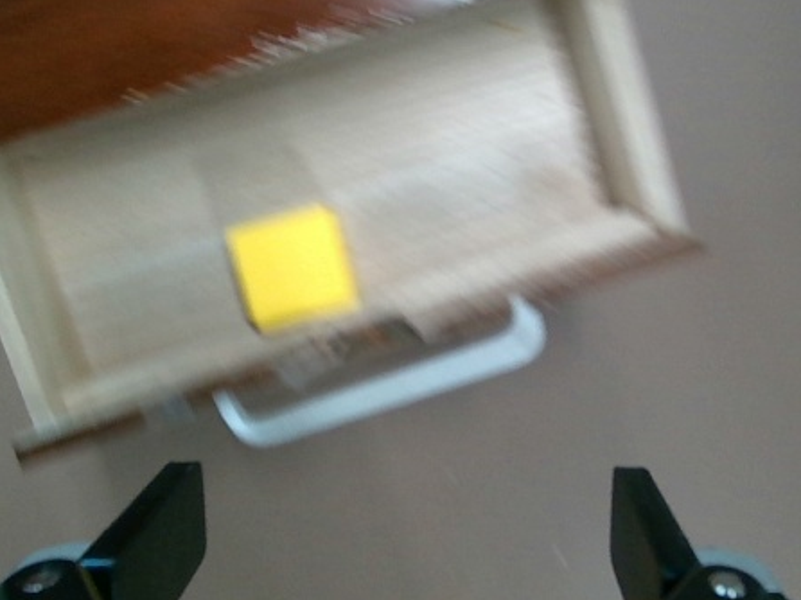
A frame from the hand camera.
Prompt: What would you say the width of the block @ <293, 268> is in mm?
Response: about 57 millimeters

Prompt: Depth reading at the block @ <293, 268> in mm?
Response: about 350 millimeters

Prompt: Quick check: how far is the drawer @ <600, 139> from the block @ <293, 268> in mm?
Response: about 178 millimeters

